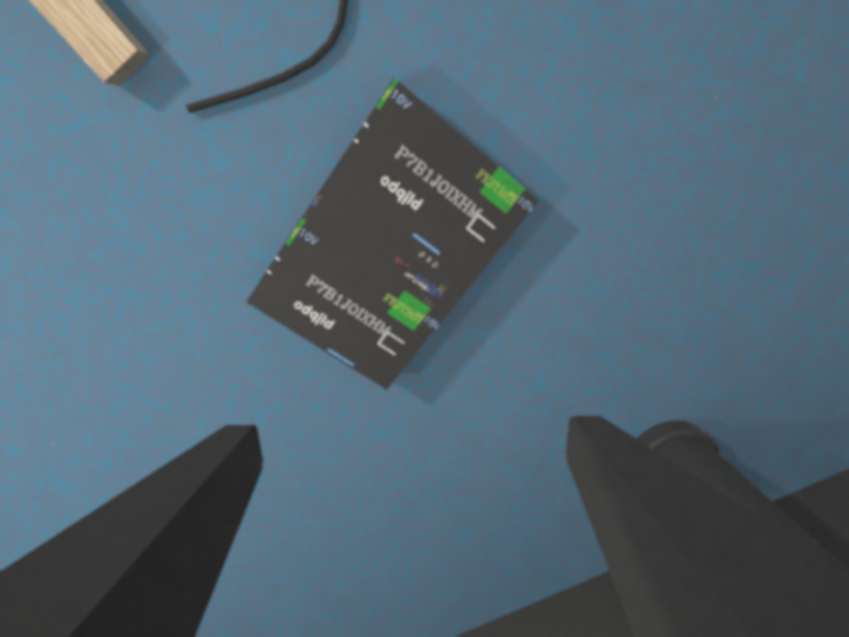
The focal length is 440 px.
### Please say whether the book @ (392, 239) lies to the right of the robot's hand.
no

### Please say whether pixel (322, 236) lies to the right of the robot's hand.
no

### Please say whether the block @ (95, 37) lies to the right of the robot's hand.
no

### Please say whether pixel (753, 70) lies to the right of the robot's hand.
yes

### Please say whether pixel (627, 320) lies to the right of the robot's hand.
yes

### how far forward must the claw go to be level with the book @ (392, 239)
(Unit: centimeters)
approximately 25 cm

